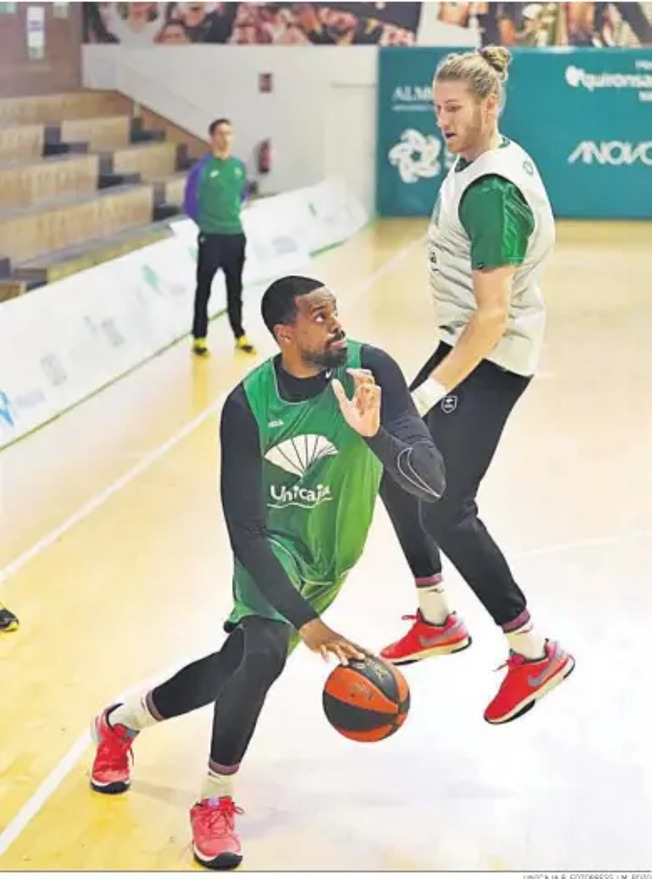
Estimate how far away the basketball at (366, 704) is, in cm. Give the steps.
Opposite edges: (321, 699), (410, 699)
Physical span ≈ 25.0 cm
Span in the image = 410 − 321 = 89 px
Focal length ≈ 1580 px
Depth = focal length × physical span / span in the image = 1580 × 25.0 / 89 = 443.8 cm
